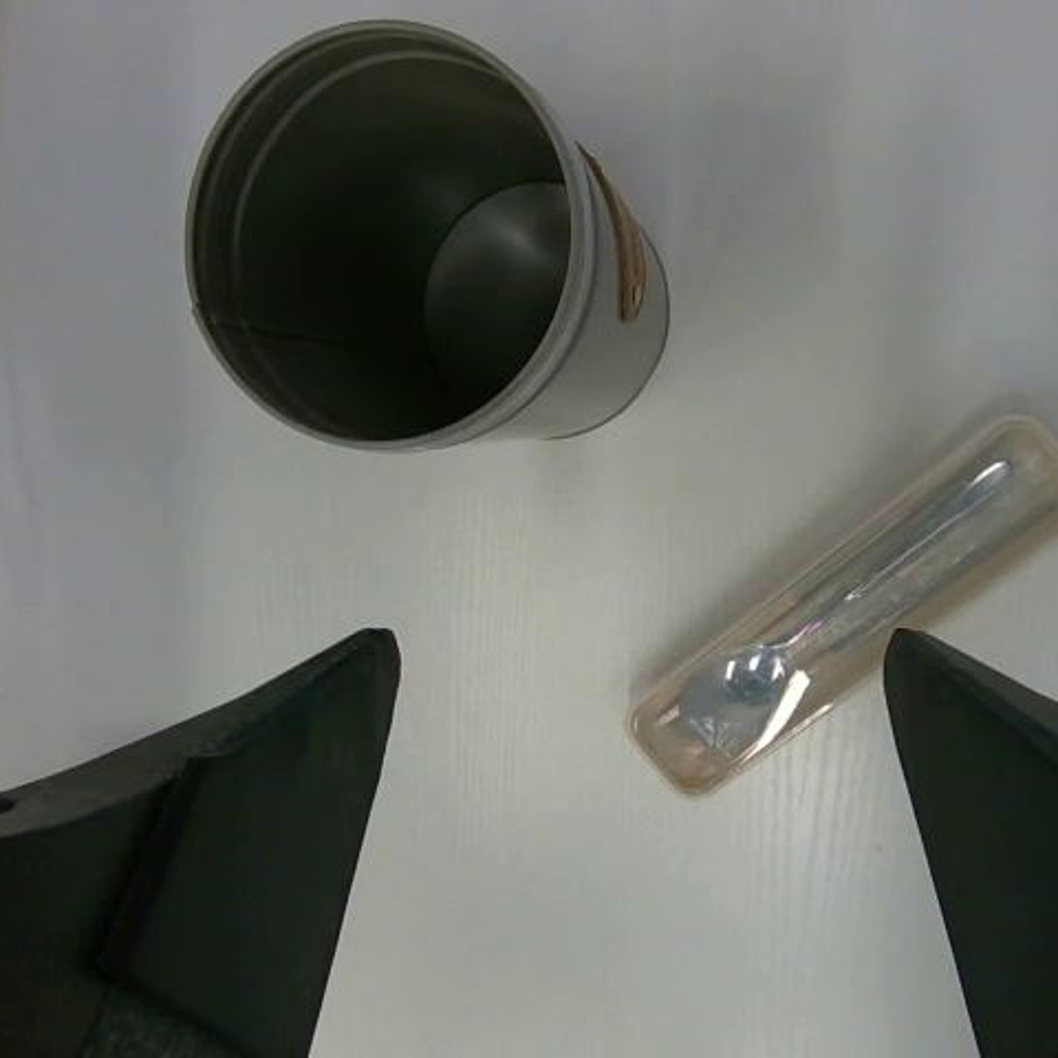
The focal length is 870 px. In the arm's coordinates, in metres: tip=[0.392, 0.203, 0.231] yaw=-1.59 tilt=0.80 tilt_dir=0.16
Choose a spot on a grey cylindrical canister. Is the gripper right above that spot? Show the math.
Grey cylindrical canister: at (422, 274)
Going straight down, the gripper lands at: (738, 537)
Gap right in the image ≈ -0.130 m
Gap up in the image ≈ 0.111 m
Image right, in the arm's axes = (cos(yaw), sin(yaw)) = (cos(-1.59), sin(-1.59)) = (-0.019, -1.000)
Image up, in the arm's axes = (-sin(yaw), cos(yaw)) = (1.000, -0.019)
Move = gap right × image right + gap up × image up = -0.130 × (-0.019, -1.000) + 0.111 × (1.000, -0.019) = (0.113, 0.128) m
New position = tip + move = (0.392, 0.203) + (0.113, 0.128) = (0.505, 0.331) m
Length of the move = √(0.113² + 0.128²) = 0.171 m
Lined up (within 0.02 m)? 0.171 ≥ 0.02, so no
